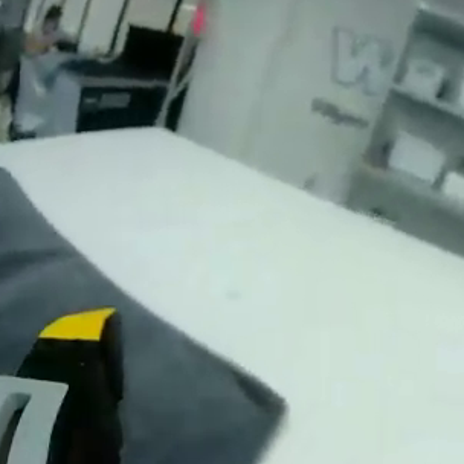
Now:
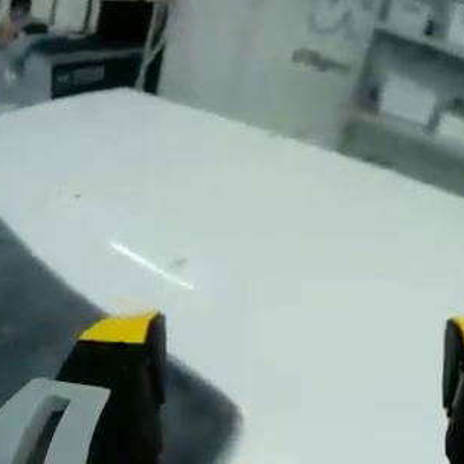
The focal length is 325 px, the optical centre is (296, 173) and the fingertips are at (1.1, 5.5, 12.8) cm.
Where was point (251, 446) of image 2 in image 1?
[293, 430]
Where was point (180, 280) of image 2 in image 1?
[231, 307]
